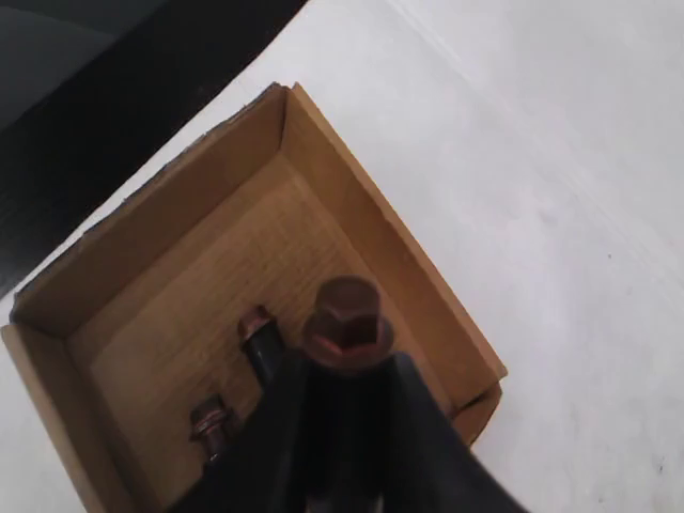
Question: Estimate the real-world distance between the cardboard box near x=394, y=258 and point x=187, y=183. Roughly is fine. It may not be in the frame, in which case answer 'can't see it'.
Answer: 92 mm.

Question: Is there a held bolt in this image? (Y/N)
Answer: Y.

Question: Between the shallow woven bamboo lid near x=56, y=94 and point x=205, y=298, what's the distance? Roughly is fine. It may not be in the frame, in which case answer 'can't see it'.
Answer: can't see it

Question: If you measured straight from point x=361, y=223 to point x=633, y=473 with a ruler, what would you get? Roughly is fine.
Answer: 159 mm.

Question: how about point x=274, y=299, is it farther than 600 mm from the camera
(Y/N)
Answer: N.

